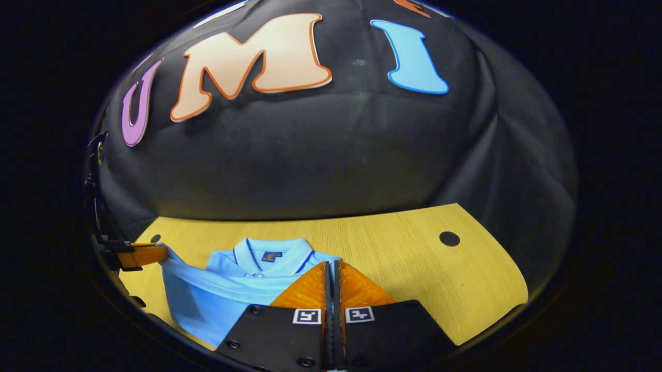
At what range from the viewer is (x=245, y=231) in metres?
0.361

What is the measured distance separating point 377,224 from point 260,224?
28.8 centimetres

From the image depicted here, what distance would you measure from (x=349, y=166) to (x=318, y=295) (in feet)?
0.940

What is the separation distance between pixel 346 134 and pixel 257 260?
1.093ft

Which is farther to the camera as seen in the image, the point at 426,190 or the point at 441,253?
the point at 426,190

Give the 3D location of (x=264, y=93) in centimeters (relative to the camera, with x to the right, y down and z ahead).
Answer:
(-12.5, -20.3, 23.8)

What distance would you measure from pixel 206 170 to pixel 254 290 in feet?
0.986

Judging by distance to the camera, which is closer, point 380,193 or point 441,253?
point 441,253

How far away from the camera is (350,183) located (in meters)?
0.356

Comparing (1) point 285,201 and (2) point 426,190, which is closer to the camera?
(1) point 285,201

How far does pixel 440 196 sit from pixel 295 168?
430mm

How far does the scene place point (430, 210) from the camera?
1.292 ft

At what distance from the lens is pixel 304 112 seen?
0.271 metres

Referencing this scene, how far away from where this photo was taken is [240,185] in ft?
1.075

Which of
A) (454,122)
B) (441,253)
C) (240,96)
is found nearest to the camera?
(240,96)

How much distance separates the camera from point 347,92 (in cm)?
26.1

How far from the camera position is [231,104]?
235mm

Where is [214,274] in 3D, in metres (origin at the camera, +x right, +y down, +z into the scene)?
(-0.220, 0.181, 0.212)

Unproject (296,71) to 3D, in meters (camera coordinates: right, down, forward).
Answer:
(-0.065, -0.252, 0.226)

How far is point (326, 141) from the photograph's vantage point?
11.96 inches

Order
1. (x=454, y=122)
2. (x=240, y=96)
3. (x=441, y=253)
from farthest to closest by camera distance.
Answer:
(x=454, y=122)
(x=441, y=253)
(x=240, y=96)

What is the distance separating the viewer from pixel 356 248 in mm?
309

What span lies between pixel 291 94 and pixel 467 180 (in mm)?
587
